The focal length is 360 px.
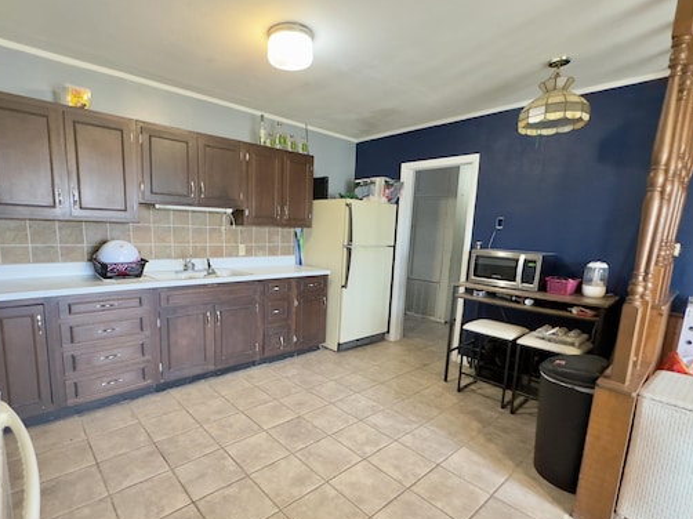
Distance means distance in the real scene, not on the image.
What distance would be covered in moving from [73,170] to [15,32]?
85 centimetres

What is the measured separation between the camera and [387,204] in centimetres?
406

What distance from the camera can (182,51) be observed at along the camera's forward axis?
240 cm

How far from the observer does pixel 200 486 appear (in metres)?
1.74

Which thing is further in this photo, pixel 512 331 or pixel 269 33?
pixel 512 331

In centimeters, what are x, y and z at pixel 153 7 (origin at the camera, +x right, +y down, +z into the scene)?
(-104, -134, 191)

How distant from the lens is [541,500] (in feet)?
6.25

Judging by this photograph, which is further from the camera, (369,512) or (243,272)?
(243,272)

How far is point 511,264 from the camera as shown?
121 inches

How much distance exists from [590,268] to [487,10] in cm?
189

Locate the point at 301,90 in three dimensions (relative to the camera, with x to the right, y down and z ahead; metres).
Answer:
(-0.39, -1.39, 3.05)

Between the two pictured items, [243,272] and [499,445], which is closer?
[499,445]

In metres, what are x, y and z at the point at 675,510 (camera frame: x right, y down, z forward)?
(1.47, 1.14, 1.67)

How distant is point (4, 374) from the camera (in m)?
1.96

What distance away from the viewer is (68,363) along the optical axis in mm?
2202

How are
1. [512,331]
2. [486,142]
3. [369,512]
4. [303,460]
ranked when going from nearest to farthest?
[369,512] < [303,460] < [512,331] < [486,142]

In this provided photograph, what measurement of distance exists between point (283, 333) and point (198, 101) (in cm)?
228

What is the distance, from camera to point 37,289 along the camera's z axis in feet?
6.76

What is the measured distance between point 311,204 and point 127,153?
180 cm

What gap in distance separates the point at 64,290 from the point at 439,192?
4.77 m

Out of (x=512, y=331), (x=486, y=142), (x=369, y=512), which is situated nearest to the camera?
(x=369, y=512)

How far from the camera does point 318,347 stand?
3.93 metres

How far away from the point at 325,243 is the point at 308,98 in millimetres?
1413
